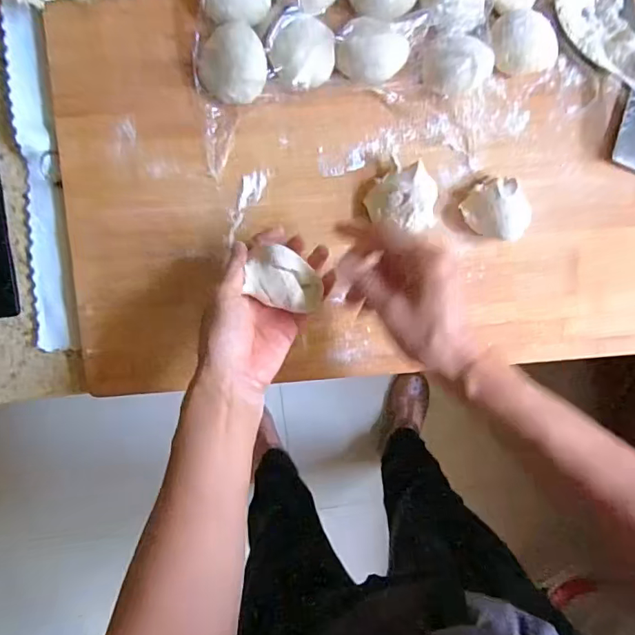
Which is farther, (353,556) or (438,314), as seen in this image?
(353,556)

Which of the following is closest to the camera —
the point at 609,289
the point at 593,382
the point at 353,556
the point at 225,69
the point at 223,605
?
the point at 223,605

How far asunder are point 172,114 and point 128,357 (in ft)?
0.766

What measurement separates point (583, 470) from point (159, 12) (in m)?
0.521

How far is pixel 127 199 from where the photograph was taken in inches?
18.34

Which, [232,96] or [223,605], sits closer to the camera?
[223,605]

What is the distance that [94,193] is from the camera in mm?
461

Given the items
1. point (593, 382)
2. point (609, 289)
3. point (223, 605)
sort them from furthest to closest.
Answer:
point (593, 382) > point (609, 289) > point (223, 605)

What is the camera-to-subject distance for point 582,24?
494 millimetres

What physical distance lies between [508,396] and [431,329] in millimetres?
69

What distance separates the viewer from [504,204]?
0.456 m

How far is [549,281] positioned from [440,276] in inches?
8.15

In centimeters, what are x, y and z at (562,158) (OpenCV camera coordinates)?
(24.0, -15.4, 49.2)

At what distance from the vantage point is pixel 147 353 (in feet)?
1.535

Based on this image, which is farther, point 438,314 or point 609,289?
point 609,289

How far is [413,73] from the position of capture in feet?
1.539

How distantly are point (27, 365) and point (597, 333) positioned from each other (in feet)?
1.905

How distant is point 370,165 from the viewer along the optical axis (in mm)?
486

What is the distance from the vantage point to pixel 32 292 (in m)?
0.481

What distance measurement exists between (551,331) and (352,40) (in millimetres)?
333

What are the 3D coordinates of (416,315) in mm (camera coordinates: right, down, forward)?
(69, 0, 341)

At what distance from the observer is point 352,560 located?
723mm

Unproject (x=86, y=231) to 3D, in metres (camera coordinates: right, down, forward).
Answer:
(-0.214, -0.078, 0.459)
